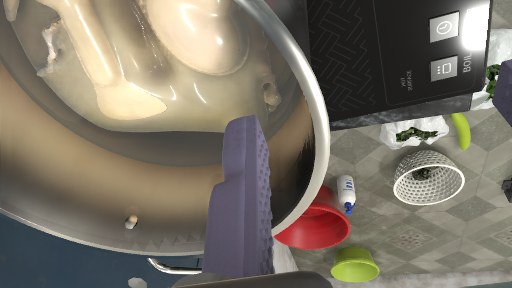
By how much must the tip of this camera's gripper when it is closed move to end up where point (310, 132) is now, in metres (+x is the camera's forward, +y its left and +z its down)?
(0.036, -0.021, -0.001)

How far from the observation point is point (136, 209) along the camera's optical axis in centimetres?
23.1

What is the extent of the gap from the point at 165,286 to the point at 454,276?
1.854 metres

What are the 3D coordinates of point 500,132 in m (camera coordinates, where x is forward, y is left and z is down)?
(1.331, -0.930, -0.044)

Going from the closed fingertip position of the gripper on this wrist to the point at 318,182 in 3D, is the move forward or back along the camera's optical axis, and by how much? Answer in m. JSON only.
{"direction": "forward", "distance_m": 0.029}

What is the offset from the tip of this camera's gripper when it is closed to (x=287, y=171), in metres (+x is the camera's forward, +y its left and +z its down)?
(0.069, -0.014, 0.019)

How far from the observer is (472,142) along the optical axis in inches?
54.25

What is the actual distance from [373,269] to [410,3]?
2.079 m

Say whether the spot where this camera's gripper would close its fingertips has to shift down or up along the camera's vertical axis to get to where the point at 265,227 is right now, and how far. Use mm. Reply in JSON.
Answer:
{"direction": "down", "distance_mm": 26}

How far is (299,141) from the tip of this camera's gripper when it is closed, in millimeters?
66

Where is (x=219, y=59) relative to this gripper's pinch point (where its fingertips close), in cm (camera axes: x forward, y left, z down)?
(6.6, 2.2, -4.0)

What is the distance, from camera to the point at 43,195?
0.209 m

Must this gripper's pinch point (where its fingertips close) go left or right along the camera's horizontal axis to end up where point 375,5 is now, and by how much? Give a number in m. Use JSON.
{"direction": "right", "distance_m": 0.073}

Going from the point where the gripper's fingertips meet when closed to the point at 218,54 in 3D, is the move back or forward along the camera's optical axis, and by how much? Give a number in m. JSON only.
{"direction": "forward", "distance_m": 0.063}

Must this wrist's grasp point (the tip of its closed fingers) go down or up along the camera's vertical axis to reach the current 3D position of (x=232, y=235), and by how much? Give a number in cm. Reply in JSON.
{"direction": "down", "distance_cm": 2.6}

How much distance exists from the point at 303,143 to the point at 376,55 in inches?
4.58

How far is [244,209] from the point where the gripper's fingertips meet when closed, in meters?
0.038

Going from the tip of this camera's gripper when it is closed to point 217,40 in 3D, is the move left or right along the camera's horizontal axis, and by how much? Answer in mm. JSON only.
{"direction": "left", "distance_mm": 22}

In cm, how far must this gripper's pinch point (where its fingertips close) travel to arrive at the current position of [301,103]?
8.2

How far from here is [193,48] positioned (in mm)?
178
